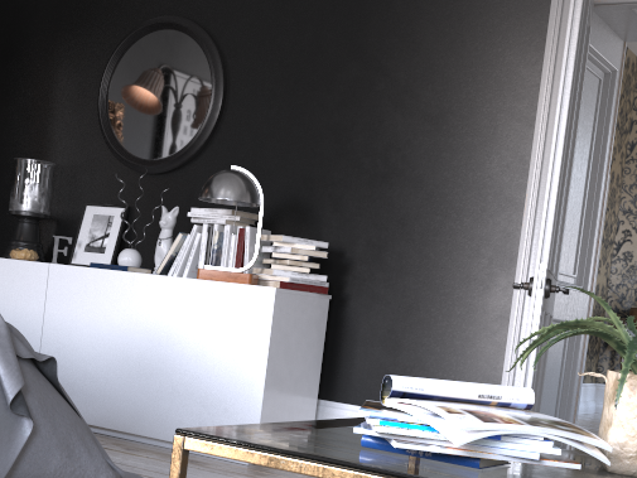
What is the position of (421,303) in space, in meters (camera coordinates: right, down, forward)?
(0.52, 0.33, 5.73)

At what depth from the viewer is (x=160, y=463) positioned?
513cm

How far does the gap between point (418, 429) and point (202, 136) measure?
4663mm

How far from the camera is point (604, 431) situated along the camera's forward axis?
7.17 ft

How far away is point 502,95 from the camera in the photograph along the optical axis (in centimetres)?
566

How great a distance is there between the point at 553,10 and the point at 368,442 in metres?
3.92

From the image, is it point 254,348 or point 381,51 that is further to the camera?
point 381,51

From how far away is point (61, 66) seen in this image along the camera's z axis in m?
7.08

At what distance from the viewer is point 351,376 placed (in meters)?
5.87

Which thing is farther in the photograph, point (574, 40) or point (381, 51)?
point (381, 51)

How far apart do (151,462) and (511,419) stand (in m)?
3.45

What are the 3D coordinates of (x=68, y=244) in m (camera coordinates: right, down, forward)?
(-1.56, 0.03, 6.91)

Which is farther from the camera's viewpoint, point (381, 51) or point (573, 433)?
point (381, 51)

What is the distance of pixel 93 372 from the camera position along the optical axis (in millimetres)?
5872

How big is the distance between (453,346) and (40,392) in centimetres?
228

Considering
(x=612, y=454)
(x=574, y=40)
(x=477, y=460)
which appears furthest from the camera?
(x=574, y=40)

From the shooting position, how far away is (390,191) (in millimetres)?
5886

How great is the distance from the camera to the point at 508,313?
551 centimetres

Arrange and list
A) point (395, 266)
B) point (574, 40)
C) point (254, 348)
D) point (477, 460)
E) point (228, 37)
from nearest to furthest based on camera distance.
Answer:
point (477, 460), point (574, 40), point (254, 348), point (395, 266), point (228, 37)

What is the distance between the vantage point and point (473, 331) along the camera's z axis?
5.58m

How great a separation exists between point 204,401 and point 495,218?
5.52 ft

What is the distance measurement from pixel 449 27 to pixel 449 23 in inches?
0.7

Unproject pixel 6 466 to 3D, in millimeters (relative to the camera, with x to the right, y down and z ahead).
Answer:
(-1097, 796, 3817)
